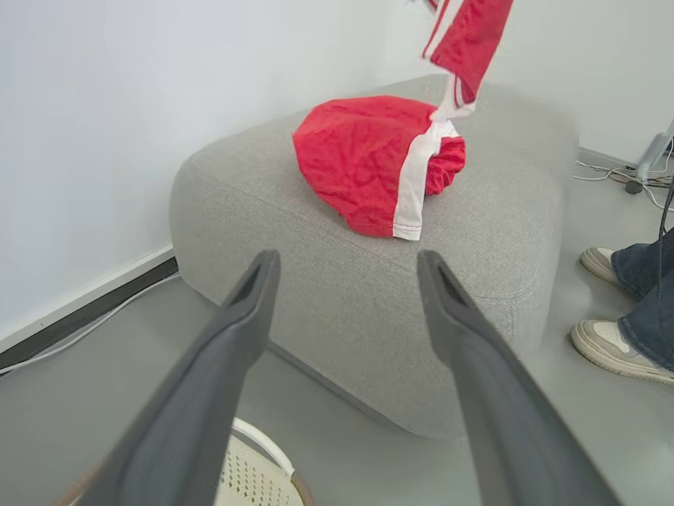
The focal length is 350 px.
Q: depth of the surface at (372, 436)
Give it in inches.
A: About 19.1 in.
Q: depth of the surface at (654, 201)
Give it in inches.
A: About 47.3 in.
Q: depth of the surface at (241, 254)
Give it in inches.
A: About 17.1 in.
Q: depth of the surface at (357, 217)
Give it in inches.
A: About 13.8 in.
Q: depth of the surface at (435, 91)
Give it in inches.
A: About 31.4 in.
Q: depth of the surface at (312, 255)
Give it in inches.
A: About 15.0 in.
